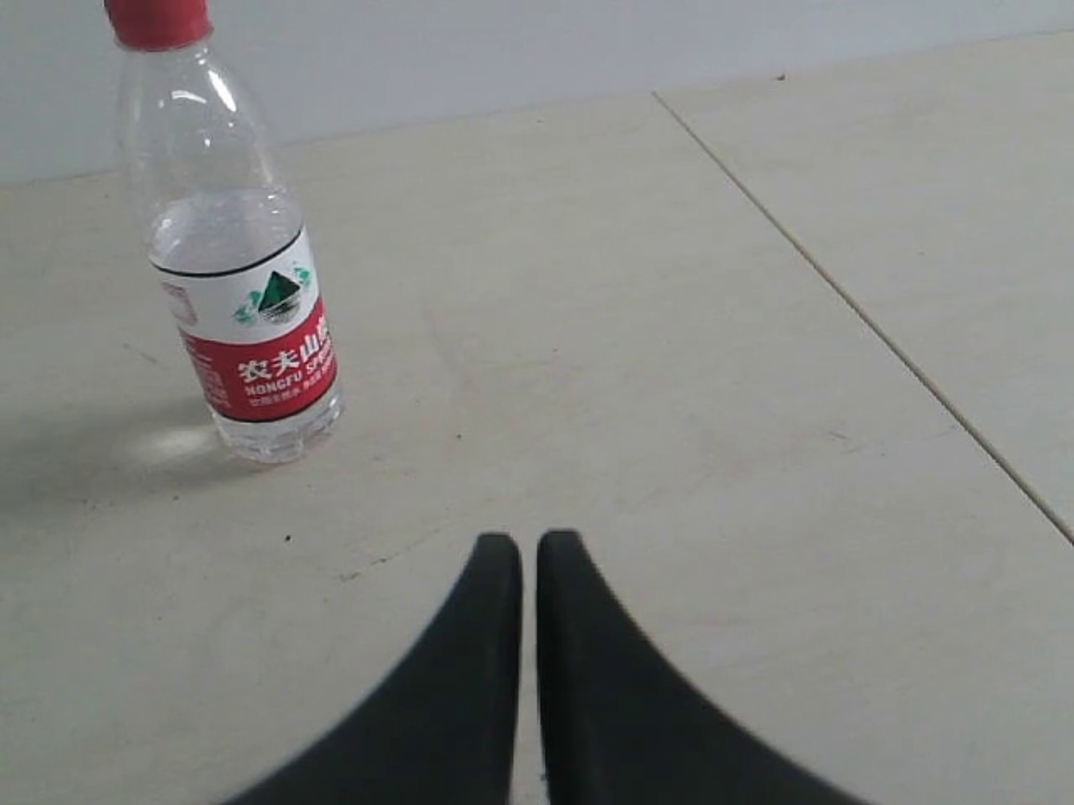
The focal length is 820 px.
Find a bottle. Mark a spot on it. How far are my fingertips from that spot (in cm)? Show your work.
Where the fingertips would meet: at (530, 587), depth ≈ 12.0 cm
Bottle: at (237, 252), depth ≈ 33.2 cm
Forward = object depth − fingertip depth = 33.2 − 12.0 = 21.2 cm
Right of the fingertips ≈ -11.8 cm
Down from the fingertips ≈ -7.8 cm
Straight-line distance = √(forward² + right² + down²) = √(21.2² + (-11.8)² + (-7.8)²) = 25.5 cm
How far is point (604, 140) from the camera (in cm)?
65.7
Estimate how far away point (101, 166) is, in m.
0.608
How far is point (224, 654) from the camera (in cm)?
34.9
